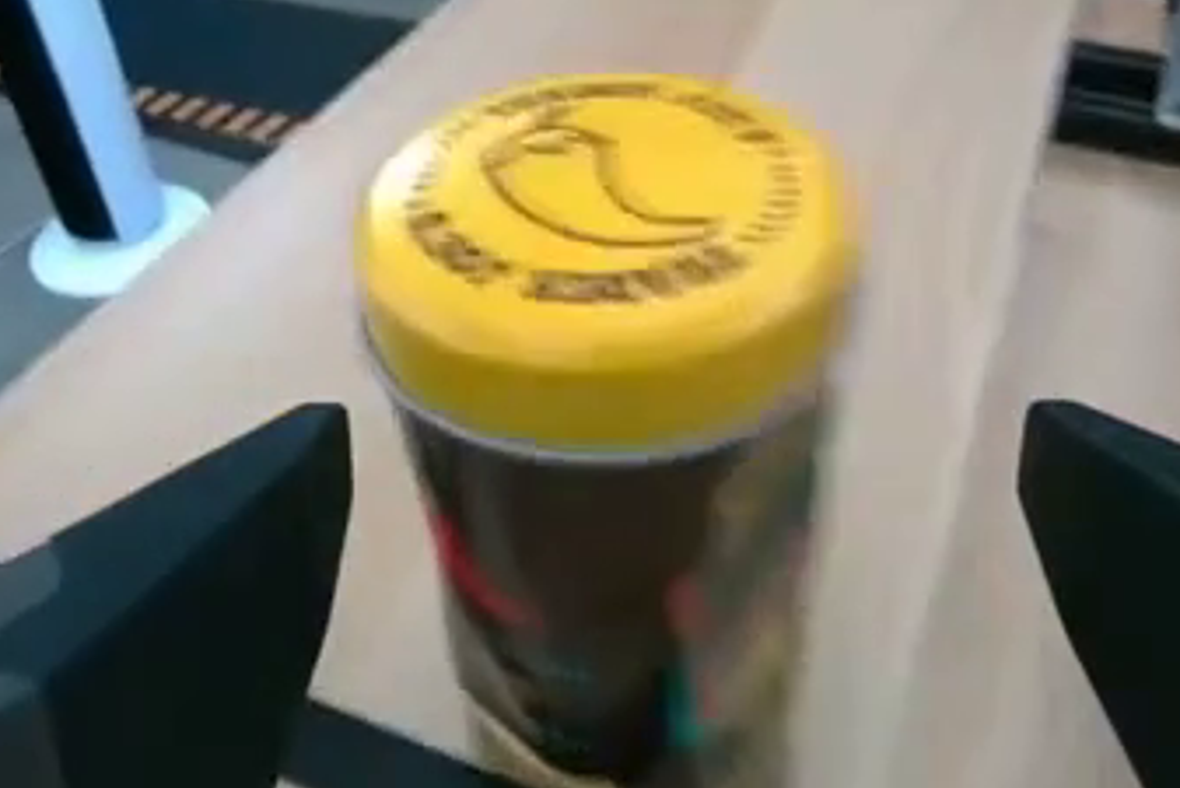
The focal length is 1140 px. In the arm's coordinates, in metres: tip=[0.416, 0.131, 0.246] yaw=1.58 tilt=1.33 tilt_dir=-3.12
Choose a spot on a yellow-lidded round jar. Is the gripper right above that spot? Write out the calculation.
Yellow-lidded round jar: pixel (611, 450)
Going straight down, the gripper lands at: (704, 463)
Gap right in the image ≈ -0.008 m
Gap up in the image ≈ -0.005 m
Image right, in the arm's axes = (cos(yaw), sin(yaw)) = (cos(1.58), sin(1.58)) = (-0.009, 1.000)
Image up, in the arm's axes = (-sin(yaw), cos(yaw)) = (-1.000, -0.009)
Move = gap right · image right + gap up · image up = -0.008 · (-0.009, 1.000) + (-0.005) · (-1.000, -0.009) = (0.005, -0.008) m
New position = tip + move = (0.416, 0.131) + (0.005, -0.008) = (0.421, 0.123) m
Length of the move = √(0.005² + (-0.008)²) = 0.009 m
Lined up (within 0.02 m)? 0.009 < 0.02, so yes
